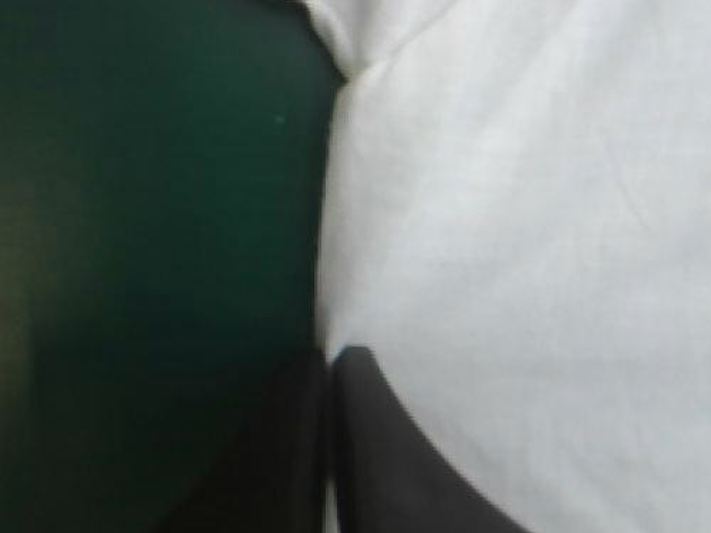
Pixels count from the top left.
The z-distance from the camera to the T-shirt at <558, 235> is 12.5 cm.
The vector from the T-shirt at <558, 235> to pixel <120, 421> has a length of 8.2 cm.
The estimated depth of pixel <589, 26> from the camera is 11.9 cm.
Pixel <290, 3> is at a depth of 10.9 cm.
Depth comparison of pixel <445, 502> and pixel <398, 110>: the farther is pixel <398, 110>.
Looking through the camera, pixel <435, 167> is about 11.7 cm away.
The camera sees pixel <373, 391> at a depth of 10.0 cm.
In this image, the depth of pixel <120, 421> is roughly 12.2 cm.
